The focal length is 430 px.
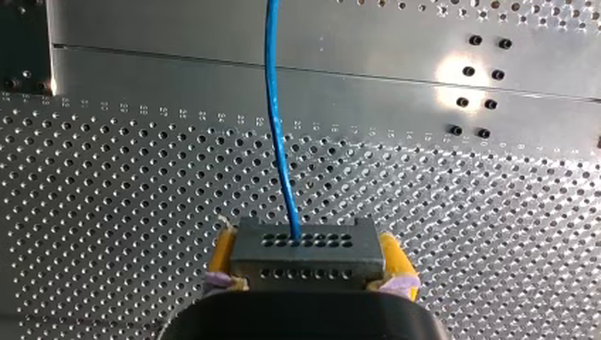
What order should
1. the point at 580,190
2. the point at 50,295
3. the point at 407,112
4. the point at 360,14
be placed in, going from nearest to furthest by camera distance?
the point at 360,14, the point at 407,112, the point at 580,190, the point at 50,295

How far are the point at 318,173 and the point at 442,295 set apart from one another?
216 millimetres

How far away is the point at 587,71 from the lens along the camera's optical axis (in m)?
0.433

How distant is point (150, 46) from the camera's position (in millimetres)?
422

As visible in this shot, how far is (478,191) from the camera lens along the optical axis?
0.473 meters

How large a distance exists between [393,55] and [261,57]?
0.132 m

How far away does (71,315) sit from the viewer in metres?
0.518

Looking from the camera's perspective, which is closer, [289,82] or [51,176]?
[289,82]

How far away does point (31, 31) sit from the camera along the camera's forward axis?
41.3cm

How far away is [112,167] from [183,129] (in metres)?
0.089

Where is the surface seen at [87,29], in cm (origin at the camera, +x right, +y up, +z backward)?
(-20.9, 14.9, -41.7)

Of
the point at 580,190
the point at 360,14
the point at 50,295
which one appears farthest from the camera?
the point at 50,295

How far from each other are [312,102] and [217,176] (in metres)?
0.131

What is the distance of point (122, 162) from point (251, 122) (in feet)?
0.478

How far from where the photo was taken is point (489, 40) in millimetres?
423

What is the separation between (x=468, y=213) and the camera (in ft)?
1.585

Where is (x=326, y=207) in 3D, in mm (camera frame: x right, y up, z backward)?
(27, -29, -477)

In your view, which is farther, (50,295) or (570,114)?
(50,295)

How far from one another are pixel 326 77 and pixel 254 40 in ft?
0.263

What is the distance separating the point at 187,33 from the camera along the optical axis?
0.419 meters

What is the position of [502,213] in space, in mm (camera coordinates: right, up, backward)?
(225, -35, -481)

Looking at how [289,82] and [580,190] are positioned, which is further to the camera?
[580,190]

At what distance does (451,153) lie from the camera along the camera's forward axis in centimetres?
46.0
